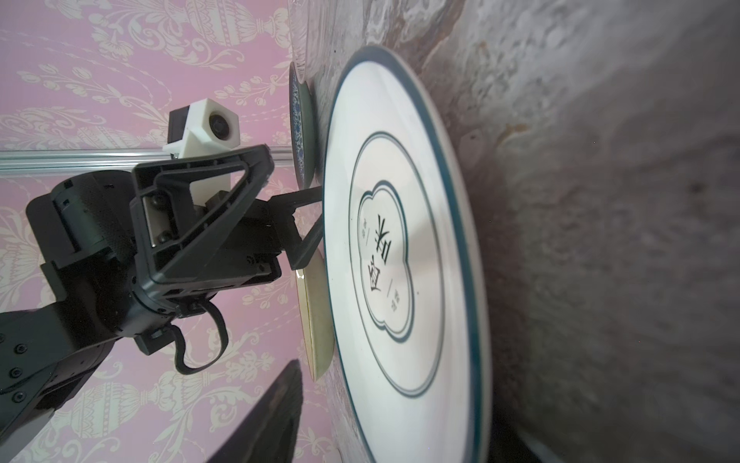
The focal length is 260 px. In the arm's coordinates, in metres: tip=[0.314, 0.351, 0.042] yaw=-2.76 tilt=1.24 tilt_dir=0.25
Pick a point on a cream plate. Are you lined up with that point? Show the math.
Cream plate: pixel (407, 293)
Where the gripper would land, going straight down: (418, 361)
Gap right in the picture ≈ -0.014 m
Gap up in the picture ≈ 0.020 m
Picture right, in the arm's axes = (cos(yaw), sin(yaw)) = (cos(-2.76), sin(-2.76)) = (-0.928, -0.372)
Picture up, in the arm's axes = (-sin(yaw), cos(yaw)) = (0.372, -0.928)
Move = gap right × picture right + gap up × picture up = -0.014 × (-0.928, -0.372) + 0.020 × (0.372, -0.928) = (0.020, -0.013) m
Target = tip + move = (0.314, 0.351) + (0.020, -0.013) = (0.334, 0.338) m
Distance to move = √(0.020² + (-0.013)²) = 0.024 m
Lined up (within 0.02 m)? 0.024 ≥ 0.02, so no
